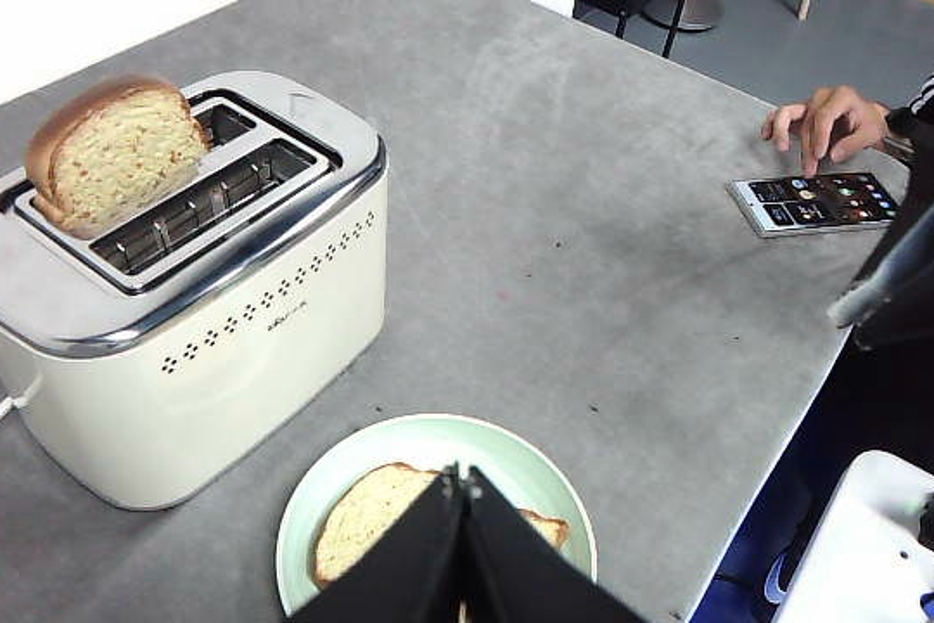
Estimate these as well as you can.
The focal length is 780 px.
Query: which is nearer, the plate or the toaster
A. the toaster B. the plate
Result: A
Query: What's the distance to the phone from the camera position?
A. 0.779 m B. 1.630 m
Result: A
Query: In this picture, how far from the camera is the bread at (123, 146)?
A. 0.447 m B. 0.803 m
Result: A
